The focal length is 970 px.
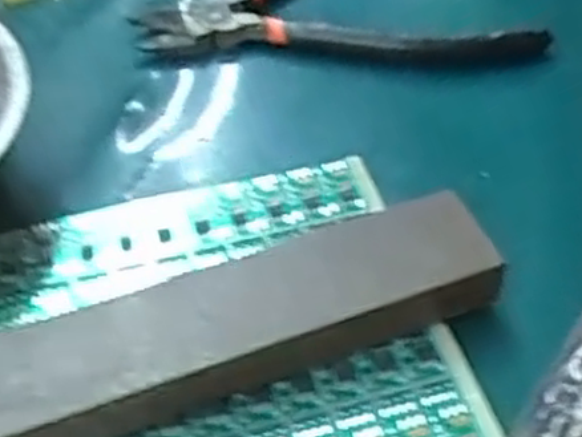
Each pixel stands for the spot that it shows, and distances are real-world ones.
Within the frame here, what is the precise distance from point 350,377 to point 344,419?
1.3 centimetres

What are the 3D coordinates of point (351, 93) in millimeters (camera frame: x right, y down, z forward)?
(22, -46, 354)

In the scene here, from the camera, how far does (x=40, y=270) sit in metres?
0.29

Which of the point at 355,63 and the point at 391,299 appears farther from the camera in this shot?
the point at 355,63

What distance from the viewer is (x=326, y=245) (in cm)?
27.2

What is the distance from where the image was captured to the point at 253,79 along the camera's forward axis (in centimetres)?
35.8

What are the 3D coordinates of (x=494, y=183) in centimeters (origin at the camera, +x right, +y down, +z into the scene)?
(6.8, -1.2, 32.2)

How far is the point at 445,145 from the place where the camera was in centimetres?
33.5

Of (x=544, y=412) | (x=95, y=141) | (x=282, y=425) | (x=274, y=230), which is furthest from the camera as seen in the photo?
(x=95, y=141)

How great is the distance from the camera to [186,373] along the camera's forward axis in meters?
0.24

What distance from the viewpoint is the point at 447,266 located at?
266 mm

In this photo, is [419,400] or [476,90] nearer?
[419,400]

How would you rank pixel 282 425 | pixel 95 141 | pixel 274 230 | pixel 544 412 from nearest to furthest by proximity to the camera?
pixel 544 412 < pixel 282 425 < pixel 274 230 < pixel 95 141

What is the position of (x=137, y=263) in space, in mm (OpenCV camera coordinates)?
(-46, 14, 292)

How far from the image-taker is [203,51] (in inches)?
14.30

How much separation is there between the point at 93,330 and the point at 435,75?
0.552ft

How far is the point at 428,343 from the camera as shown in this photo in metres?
0.27

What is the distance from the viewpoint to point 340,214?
308 mm

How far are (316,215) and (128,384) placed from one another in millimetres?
92

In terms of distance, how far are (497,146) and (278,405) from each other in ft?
0.43

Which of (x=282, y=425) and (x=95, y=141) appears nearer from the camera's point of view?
(x=282, y=425)

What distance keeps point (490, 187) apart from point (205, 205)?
95 mm

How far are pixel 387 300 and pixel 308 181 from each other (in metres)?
0.07
